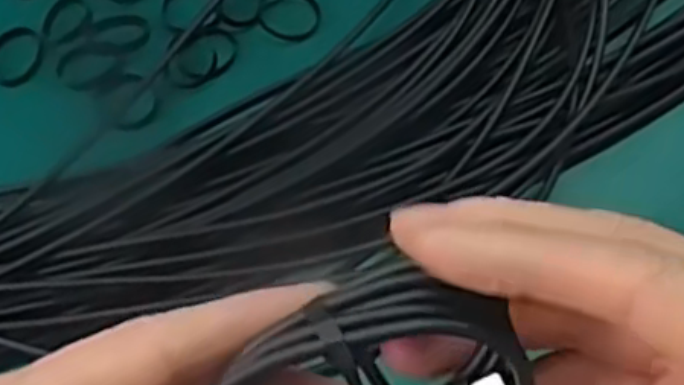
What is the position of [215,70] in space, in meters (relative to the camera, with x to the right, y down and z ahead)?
(-0.053, -0.051, 0.377)

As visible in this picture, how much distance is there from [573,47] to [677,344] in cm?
20.5

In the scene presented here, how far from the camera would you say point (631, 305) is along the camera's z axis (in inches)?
6.88

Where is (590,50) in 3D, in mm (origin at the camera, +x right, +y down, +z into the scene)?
(97, -55, 353)

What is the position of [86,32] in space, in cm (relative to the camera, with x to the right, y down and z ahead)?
(-11.0, -6.9, 38.4)

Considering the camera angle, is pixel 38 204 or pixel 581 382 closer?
pixel 581 382

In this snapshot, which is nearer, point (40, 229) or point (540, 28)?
point (40, 229)

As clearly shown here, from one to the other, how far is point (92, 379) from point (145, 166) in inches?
6.08

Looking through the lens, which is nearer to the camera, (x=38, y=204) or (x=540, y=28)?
(x=38, y=204)

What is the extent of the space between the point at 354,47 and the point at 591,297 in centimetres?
21.9

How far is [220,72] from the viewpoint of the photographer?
1.236 feet

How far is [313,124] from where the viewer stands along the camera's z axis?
35.6 cm

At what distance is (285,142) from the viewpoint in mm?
353

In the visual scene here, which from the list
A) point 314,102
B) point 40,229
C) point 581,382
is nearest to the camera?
point 581,382

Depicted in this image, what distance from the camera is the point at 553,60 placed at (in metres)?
0.358

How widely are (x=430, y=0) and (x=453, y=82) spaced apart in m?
0.043

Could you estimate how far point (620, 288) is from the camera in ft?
0.574

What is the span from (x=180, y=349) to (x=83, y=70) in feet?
0.670

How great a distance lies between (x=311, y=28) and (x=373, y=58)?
0.037 meters

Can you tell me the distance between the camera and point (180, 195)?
341mm

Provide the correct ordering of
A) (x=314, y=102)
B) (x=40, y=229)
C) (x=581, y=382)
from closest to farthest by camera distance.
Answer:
1. (x=581, y=382)
2. (x=40, y=229)
3. (x=314, y=102)

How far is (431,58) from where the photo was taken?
0.368 m

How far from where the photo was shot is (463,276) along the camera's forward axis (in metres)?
0.184
